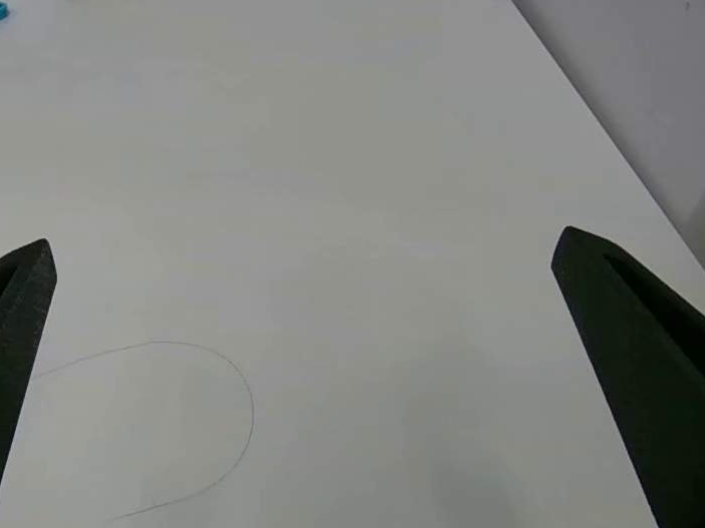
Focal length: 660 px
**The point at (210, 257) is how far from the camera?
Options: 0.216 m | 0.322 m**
0.322 m

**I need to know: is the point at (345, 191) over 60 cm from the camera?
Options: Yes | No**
No

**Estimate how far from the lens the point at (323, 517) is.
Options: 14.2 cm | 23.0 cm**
23.0 cm

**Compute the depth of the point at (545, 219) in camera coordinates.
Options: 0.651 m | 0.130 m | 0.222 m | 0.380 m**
0.380 m

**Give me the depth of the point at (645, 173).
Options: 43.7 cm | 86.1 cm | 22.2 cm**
43.7 cm

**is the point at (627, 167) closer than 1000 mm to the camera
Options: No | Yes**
Yes

